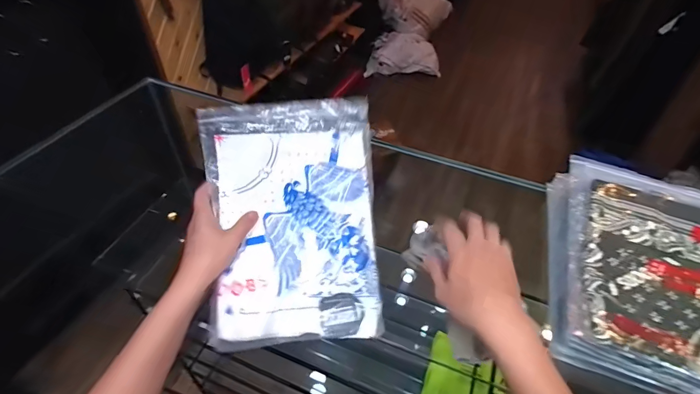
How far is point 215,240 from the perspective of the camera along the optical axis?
0.463 metres

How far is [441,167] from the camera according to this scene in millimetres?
2207

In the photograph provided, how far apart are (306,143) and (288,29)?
1709 millimetres

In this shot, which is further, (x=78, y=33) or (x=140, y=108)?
(x=78, y=33)

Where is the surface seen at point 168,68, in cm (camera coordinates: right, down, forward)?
(-80.5, -57.0, 165.3)

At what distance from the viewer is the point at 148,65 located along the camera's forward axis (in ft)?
5.213

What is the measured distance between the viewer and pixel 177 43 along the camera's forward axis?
1.644 metres

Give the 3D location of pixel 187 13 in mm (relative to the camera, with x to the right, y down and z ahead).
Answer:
(-715, -807, 1637)

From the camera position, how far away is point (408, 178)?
2.361 m

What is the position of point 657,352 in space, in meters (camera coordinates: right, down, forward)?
(0.350, 0.177, 0.425)

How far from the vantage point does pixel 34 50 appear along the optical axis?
121.2cm

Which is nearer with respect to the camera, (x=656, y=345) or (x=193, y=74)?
(x=656, y=345)

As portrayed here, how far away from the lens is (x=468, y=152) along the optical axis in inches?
99.14

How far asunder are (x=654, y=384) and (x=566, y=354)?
0.334ft

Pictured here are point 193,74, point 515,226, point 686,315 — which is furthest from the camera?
point 515,226

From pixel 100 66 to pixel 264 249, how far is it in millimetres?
1417

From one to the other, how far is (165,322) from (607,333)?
1.690 feet

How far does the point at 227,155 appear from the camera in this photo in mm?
537

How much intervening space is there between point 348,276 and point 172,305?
8.85 inches

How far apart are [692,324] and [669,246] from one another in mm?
129

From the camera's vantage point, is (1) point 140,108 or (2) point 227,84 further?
(2) point 227,84

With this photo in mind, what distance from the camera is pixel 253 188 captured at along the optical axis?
1.807 feet

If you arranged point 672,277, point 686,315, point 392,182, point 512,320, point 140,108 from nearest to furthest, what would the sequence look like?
point 512,320 < point 686,315 < point 672,277 < point 140,108 < point 392,182
